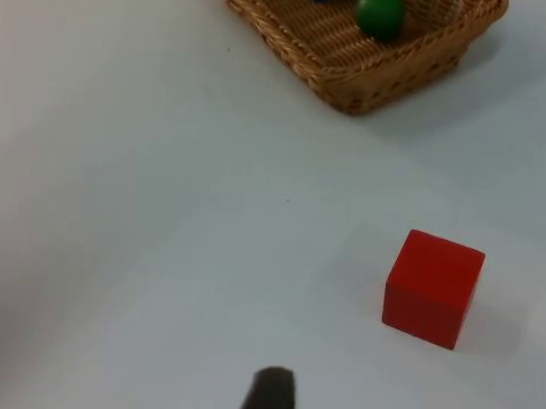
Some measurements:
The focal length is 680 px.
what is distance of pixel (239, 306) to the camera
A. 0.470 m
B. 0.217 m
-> A
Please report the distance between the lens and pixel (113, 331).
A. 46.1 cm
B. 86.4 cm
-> A
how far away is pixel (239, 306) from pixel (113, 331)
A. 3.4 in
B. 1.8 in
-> A
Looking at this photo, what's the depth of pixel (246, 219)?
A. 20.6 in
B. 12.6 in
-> A
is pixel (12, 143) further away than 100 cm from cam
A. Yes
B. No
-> B
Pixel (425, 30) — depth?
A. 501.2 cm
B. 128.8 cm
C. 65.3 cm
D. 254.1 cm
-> C
